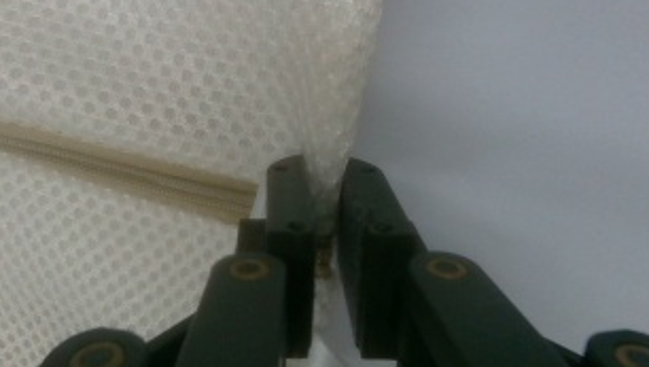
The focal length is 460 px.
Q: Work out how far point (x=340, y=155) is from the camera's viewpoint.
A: 99 millimetres or so.
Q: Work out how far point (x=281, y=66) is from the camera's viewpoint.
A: 108 millimetres or so.
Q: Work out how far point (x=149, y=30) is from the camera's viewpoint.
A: 115 millimetres or so.
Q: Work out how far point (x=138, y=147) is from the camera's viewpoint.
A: 125 millimetres or so.
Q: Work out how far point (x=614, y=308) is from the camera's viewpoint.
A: 156 millimetres or so.
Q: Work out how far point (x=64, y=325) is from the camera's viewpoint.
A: 146 millimetres or so.
